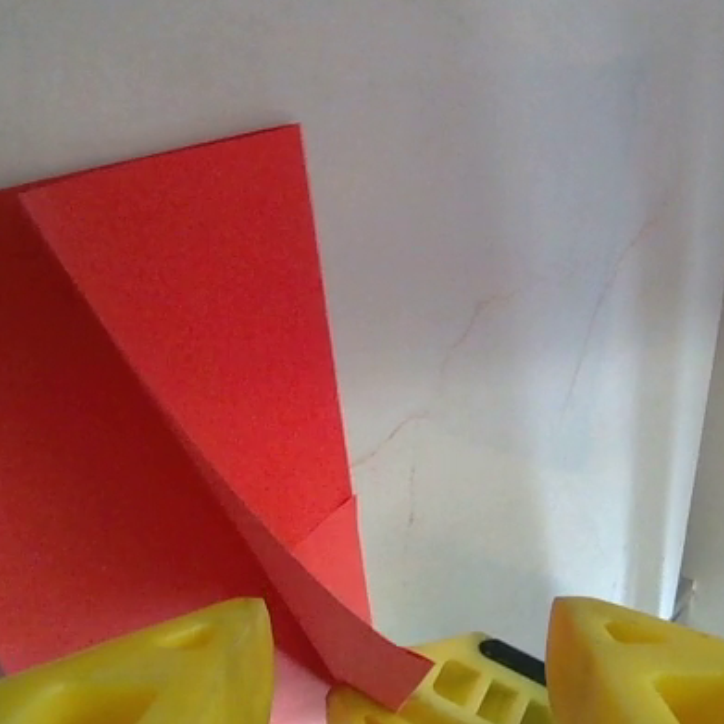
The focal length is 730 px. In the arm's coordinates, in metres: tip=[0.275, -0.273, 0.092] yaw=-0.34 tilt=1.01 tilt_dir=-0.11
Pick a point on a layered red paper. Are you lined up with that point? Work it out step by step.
Layered red paper: pixel (93, 356)
Going straight down, the gripper lands at: (70, 503)
Offset right in the image ~ 0.008 m
Offset up in the image ~ 0.026 m
Image right, in the arm's axes = (cos(yaw), sin(yaw)) = (cos(-0.34), sin(-0.34)) = (0.943, -0.333)
Image up, in the arm's axes = (-sin(yaw), cos(yaw)) = (0.333, 0.943)
Move = offset right * image right + offset up * image up = 0.008 * (0.943, -0.333) + 0.026 * (0.333, 0.943) = (0.016, 0.022) m
Goal = tip + move = (0.275, -0.273) + (0.016, 0.022) = (0.291, -0.251) m
Distance to move = sqrt(0.016**2 + 0.022**2) = 0.027 m
Lined up (within 0.02 m)? 0.027 >= 0.02, so no
